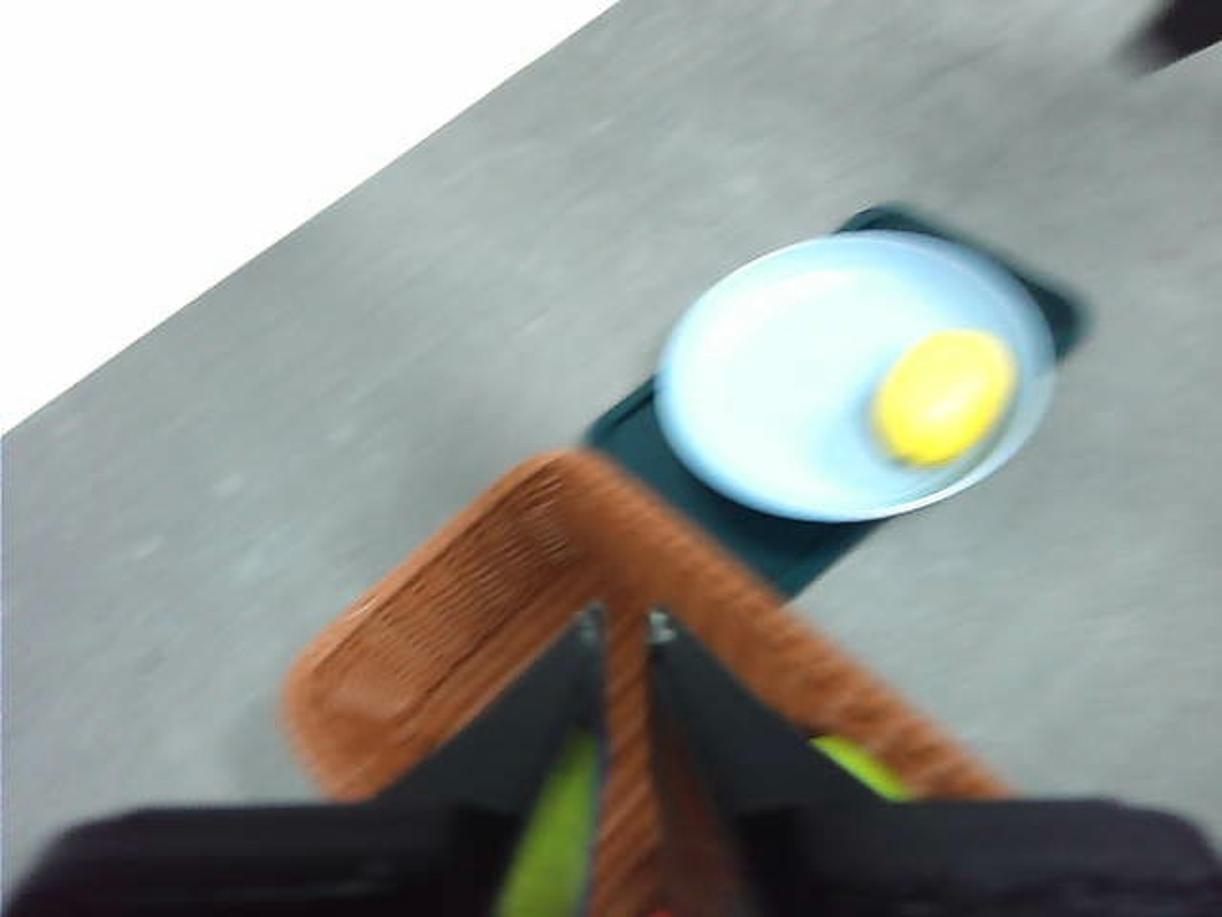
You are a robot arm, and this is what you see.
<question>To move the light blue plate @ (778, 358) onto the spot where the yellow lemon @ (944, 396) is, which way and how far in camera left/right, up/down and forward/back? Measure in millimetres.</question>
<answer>67 right, 30 down, 94 back</answer>
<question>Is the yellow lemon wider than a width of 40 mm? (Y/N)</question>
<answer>Y</answer>
